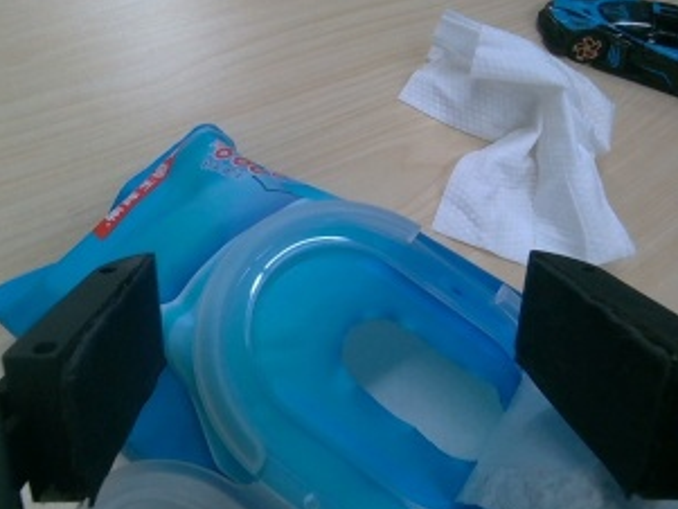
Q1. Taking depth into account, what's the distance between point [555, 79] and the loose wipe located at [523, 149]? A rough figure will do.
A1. about 4 centimeters

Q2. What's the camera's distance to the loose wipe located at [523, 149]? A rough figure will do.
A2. about 27 centimeters

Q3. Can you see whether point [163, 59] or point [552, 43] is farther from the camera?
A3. point [552, 43]

